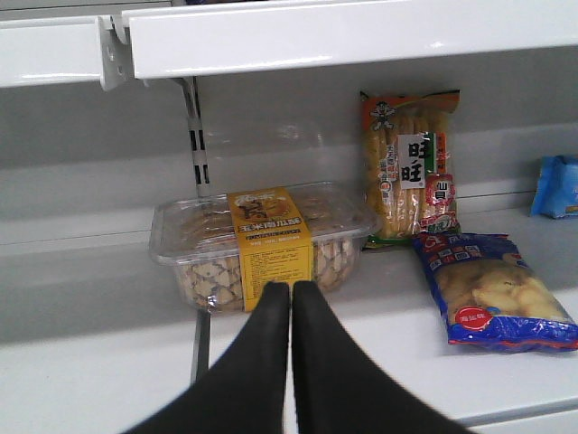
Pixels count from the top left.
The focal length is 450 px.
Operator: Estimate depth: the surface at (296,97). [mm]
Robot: The depth of the surface at (296,97) is 596 mm.
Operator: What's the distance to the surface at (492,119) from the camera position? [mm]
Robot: The range from the camera to the surface at (492,119) is 645 mm.
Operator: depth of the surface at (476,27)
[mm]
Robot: The camera depth at the surface at (476,27) is 221 mm.
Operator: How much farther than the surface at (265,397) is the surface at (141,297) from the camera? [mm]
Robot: The difference in camera distance, the surface at (141,297) minus the surface at (265,397), is 462 mm.
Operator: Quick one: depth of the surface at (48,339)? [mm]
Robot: The distance from the camera to the surface at (48,339) is 469 mm.
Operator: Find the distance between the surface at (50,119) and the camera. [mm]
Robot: From where the picture was taken, the surface at (50,119) is about 576 mm away.
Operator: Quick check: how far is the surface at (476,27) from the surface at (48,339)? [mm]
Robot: The real-world distance between the surface at (476,27) and the surface at (48,339) is approximately 481 mm.
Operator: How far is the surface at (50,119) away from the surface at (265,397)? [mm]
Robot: Measured point to point, the surface at (50,119) and the surface at (265,397) are 610 mm apart.
